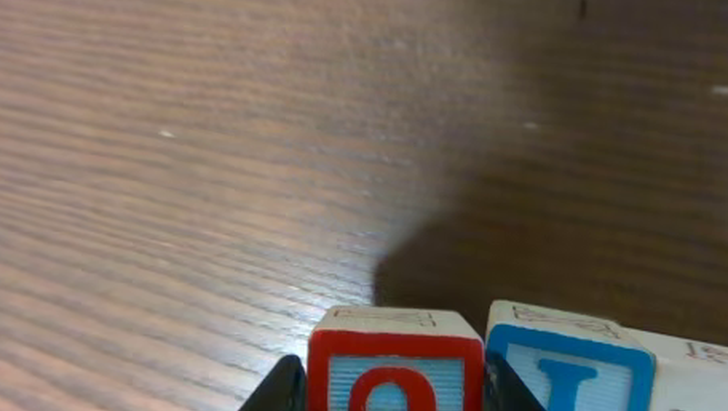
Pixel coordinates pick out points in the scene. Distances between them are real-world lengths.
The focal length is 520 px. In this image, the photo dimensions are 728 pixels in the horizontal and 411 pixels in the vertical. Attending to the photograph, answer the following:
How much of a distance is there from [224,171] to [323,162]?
29mm

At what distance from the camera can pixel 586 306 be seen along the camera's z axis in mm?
121

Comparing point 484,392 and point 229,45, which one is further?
point 229,45

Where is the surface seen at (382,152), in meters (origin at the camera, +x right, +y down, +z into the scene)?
(0.005, -0.014, 0.135)

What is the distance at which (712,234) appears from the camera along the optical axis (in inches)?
4.53

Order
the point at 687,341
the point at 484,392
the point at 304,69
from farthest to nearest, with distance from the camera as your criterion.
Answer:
the point at 304,69 → the point at 687,341 → the point at 484,392

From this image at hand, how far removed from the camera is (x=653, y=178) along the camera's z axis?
0.12 meters

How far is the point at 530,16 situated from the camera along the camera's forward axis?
12.7cm

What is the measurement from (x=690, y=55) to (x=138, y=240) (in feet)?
0.50

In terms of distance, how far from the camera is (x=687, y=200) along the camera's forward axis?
11.7cm

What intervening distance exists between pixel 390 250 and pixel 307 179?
0.096ft

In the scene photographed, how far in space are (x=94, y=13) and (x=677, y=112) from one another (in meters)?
0.16

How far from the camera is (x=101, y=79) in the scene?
158mm

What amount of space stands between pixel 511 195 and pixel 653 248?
3.5 centimetres

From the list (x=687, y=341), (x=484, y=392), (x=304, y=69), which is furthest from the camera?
(x=304, y=69)

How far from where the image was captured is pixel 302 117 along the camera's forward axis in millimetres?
141

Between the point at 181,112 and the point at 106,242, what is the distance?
45mm

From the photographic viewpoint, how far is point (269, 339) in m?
0.14

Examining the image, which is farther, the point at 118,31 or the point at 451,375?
the point at 118,31

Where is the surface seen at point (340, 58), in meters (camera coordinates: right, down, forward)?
(-0.006, -0.039, 0.139)

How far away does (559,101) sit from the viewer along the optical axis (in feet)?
0.41

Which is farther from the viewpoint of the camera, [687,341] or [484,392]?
[687,341]

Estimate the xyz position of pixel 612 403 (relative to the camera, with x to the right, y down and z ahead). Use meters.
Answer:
(0.044, 0.035, 0.090)
